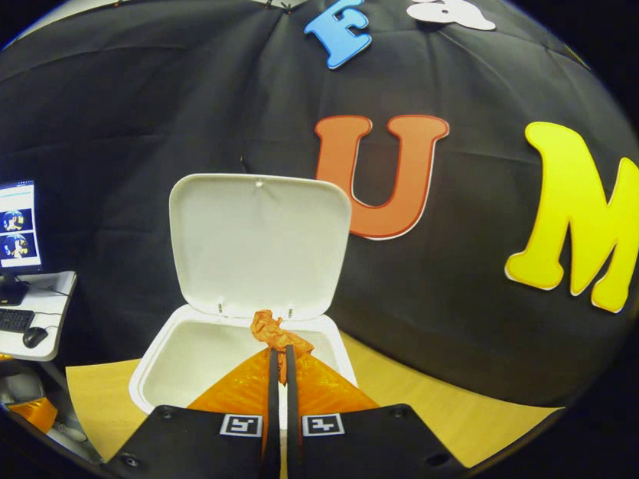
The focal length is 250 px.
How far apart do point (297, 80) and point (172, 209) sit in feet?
2.18

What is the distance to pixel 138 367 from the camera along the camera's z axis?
0.507ft

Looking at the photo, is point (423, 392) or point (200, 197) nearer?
point (200, 197)

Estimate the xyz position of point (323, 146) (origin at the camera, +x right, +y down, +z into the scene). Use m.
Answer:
(0.016, -0.269, 0.581)

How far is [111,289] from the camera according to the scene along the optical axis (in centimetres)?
68.0

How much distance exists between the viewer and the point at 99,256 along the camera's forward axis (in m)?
0.63

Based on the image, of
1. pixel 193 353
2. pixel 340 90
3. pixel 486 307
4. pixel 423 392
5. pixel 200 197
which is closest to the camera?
pixel 200 197

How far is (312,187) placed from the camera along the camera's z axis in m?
0.25

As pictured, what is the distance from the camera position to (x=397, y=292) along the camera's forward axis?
485 millimetres

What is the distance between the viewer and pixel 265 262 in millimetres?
279

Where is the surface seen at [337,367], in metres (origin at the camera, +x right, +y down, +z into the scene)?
(0.026, 0.167, 0.245)

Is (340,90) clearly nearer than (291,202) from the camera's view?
No

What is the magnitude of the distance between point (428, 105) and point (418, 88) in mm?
52

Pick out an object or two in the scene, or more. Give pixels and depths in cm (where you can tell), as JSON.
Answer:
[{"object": "paper", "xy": [269, 329]}, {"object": "open bin", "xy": [161, 369], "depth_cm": 17.7}, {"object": "raised lid", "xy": [260, 242], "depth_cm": 26.6}]

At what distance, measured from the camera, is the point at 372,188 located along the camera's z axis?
1.666 ft

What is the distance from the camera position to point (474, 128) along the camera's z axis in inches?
13.13

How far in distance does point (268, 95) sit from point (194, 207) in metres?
0.70

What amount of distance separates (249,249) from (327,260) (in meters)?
0.09
